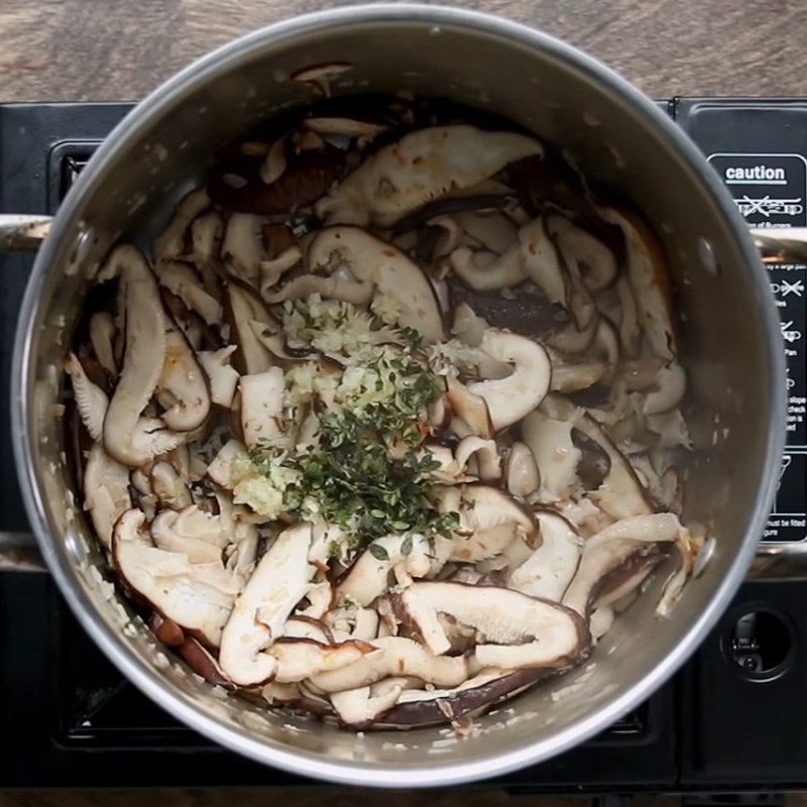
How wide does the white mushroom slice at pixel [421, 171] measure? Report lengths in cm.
~2.2 cm
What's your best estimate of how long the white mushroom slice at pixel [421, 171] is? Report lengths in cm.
~7.4 cm
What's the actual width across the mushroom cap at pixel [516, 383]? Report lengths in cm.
~3.0 cm
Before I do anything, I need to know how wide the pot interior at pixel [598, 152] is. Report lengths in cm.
~23.4 cm
